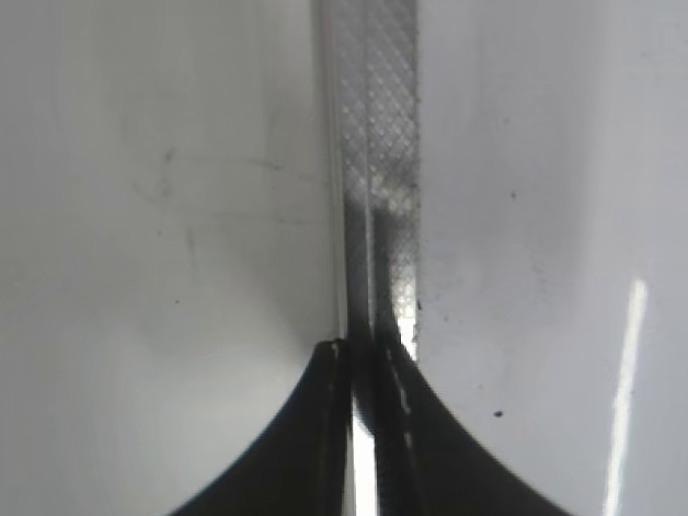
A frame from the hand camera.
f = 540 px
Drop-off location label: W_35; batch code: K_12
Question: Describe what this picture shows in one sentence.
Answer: A close view of a pale, smudged surface with dark specks and a grey textured strip running down it, with dark gripper fingers at the bottom.

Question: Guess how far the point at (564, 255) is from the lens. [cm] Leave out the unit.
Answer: 12.0

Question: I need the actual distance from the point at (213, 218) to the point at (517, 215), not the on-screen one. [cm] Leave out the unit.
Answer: 6.4

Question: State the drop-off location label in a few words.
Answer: Label W_35

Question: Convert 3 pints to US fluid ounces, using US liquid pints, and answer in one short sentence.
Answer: Three US liquid pints equal 48 US fluid ounces.

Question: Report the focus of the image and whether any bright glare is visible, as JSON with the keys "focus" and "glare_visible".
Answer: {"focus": "soft and slightly blurry", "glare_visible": true}

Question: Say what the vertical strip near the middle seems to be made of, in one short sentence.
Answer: It looks like it is made of shiny metal, though the blur makes it hard to be certain.

